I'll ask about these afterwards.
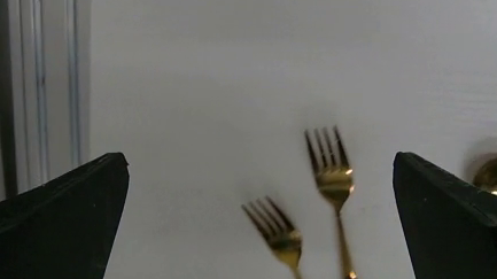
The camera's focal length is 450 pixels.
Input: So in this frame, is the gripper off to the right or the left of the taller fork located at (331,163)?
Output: left
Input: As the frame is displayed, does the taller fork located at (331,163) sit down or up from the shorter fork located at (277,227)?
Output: up
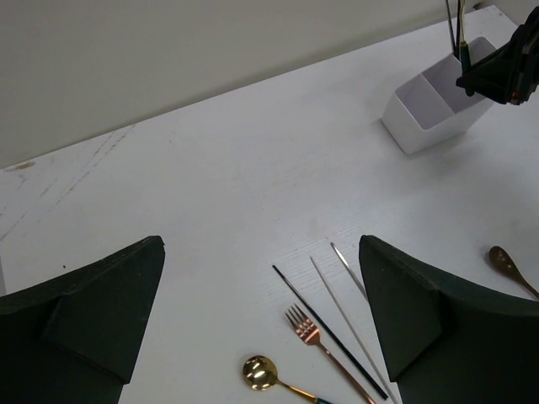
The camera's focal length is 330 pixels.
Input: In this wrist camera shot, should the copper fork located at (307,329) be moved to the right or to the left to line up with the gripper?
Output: left
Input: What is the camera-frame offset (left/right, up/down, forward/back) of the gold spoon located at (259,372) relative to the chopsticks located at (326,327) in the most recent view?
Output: left by 90 mm, down by 39 mm, back by 46 mm
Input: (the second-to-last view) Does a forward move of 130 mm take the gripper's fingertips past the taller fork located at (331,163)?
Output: yes
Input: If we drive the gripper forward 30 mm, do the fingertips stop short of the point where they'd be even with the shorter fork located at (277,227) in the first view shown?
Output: yes
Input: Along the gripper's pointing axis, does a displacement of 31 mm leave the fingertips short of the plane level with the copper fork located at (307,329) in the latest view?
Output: yes
